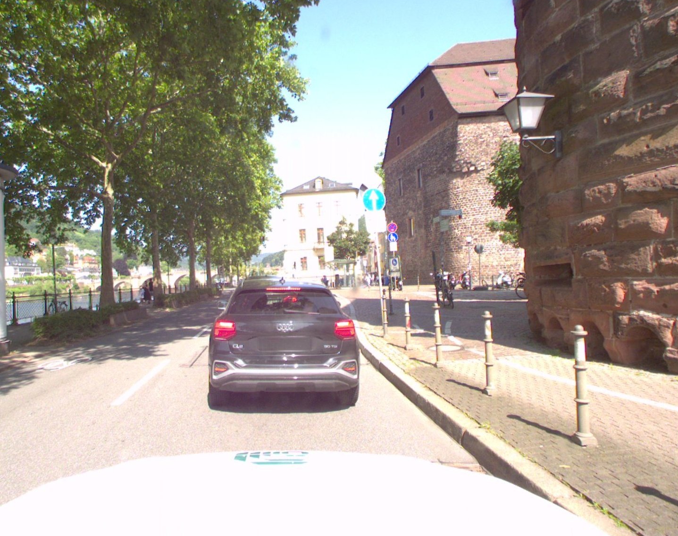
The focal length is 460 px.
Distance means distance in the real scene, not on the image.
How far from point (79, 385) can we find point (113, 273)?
43.2 ft

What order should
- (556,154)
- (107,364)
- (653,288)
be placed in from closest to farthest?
(653,288)
(556,154)
(107,364)

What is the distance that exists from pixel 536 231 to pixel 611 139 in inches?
72.7

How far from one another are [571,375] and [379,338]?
411cm

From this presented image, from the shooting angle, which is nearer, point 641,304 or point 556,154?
point 641,304

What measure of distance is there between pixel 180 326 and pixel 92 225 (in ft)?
52.9

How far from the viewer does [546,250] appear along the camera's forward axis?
25.3ft

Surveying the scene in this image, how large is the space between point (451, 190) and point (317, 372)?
39.4 m

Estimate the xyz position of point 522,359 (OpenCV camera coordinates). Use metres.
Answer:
(2.53, 1.30, 7.07)

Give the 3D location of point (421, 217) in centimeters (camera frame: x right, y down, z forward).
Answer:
(768, -498, 4809)

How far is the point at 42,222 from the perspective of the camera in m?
20.7

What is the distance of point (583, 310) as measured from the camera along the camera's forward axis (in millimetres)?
6946

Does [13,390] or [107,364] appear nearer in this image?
[13,390]

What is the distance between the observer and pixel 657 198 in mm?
5990

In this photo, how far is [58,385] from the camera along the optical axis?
6.47 m

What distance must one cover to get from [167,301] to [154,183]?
748cm

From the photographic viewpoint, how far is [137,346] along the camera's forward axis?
10318 mm

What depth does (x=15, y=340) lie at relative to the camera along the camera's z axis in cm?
1180

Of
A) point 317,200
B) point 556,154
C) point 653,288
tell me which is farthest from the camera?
point 317,200

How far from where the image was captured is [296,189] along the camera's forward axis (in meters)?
70.1

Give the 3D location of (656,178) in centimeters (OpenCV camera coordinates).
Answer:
(355, -101, 599)

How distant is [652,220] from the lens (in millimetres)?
5989

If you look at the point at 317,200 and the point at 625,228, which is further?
the point at 317,200
